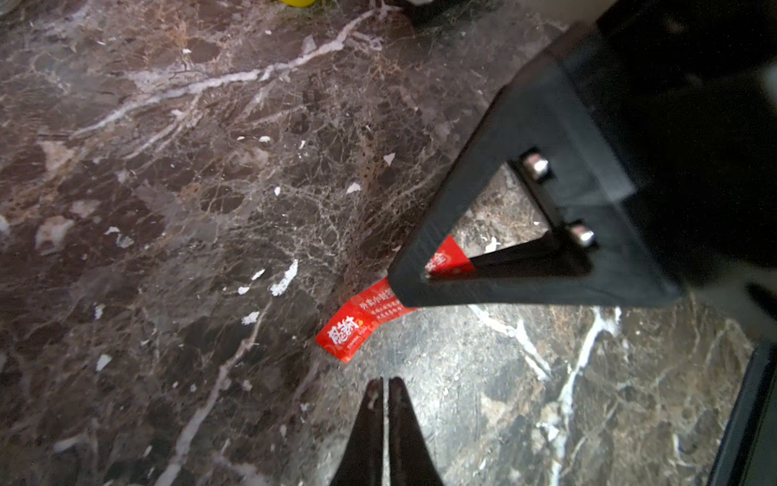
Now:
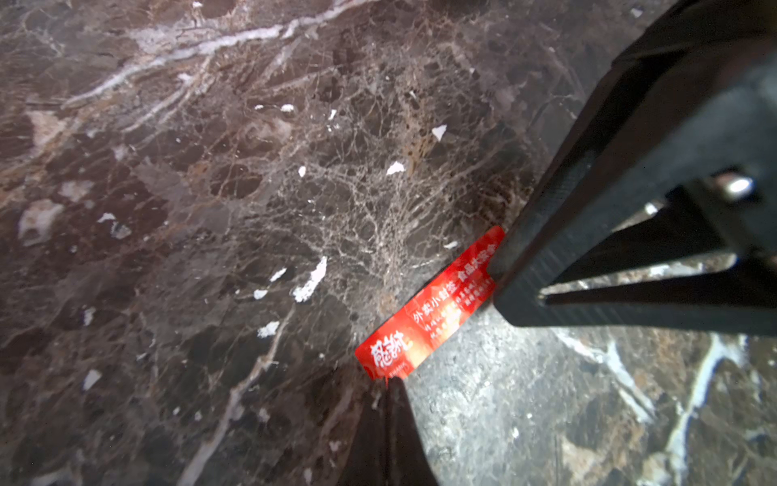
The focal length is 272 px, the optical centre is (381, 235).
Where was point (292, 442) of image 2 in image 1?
[270, 405]
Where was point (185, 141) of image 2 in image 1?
[178, 166]
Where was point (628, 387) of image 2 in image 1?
[532, 354]
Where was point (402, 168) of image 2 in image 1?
[359, 187]
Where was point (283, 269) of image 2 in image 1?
[262, 270]
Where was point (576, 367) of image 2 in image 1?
[493, 340]
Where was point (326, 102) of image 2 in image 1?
[297, 134]
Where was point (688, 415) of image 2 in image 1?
[576, 373]
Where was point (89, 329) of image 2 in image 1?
[99, 321]
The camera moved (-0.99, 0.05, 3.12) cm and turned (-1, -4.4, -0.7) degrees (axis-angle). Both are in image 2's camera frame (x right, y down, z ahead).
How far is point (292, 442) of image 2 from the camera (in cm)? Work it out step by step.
Same point in image 1: (270, 405)
Lens distortion: small, but non-square pixels can throw off triangulation
Depth by eye ~ 9.6 cm
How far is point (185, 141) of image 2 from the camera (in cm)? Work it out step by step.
Same point in image 1: (178, 166)
Lens distortion: small
With the camera's turn undone = (178, 166) rotated by (1, 4.4, 0.7) degrees = (209, 162)
Shift in x = 209 - 185 = 24 px
Pixels from centre = 209 - 381 = -172 px
Depth = (focal length * move right - pixels from centre * move ahead) / shift = (272 * (-0.99) - (-172) * 3.12) / 24 = (-269.28 - (-536.64)) / 24 = 267.36 / 24 = 11.1 cm
